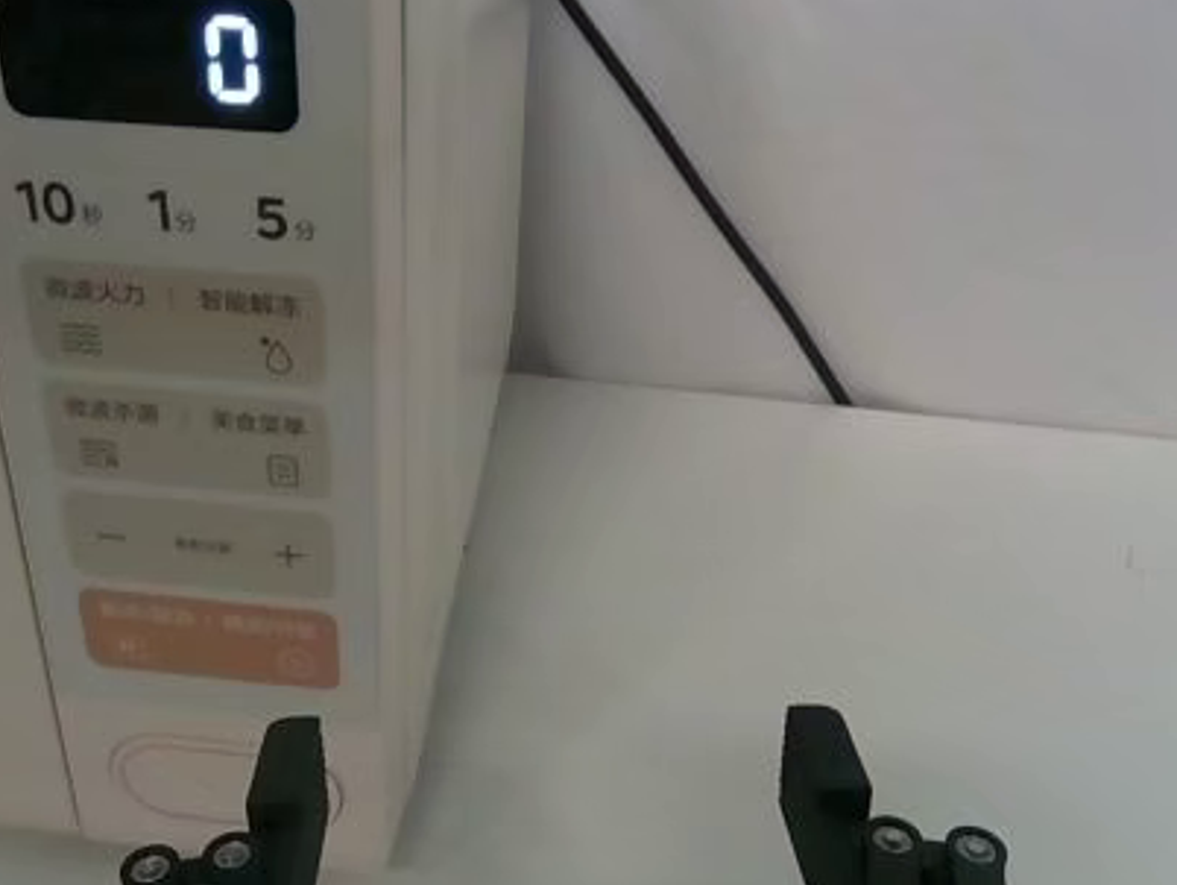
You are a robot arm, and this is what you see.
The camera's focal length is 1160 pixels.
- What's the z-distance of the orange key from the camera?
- 25.6 cm
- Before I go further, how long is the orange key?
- 5.8 cm
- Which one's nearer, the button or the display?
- the display
